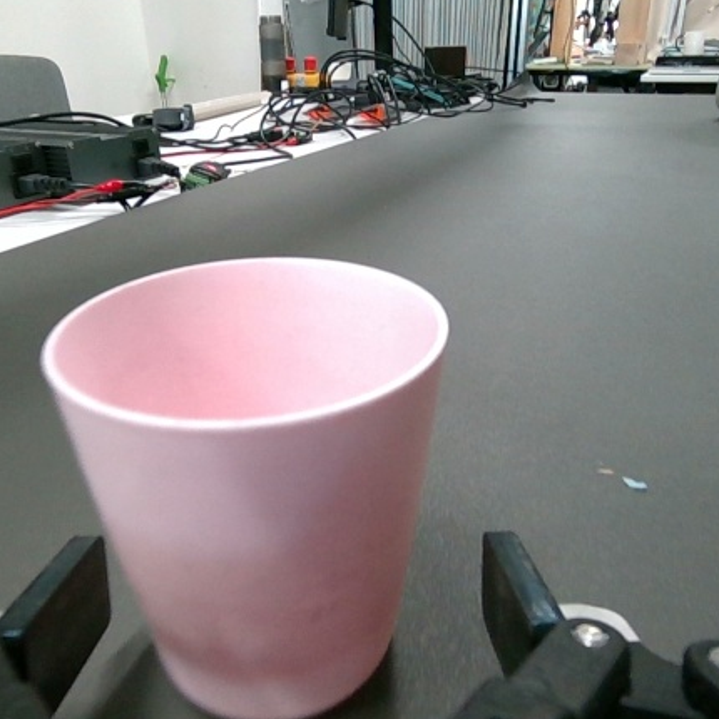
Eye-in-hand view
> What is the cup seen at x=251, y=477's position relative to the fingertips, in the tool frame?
Left: 0.3 cm, then up: 4.7 cm, then back: 6.4 cm.
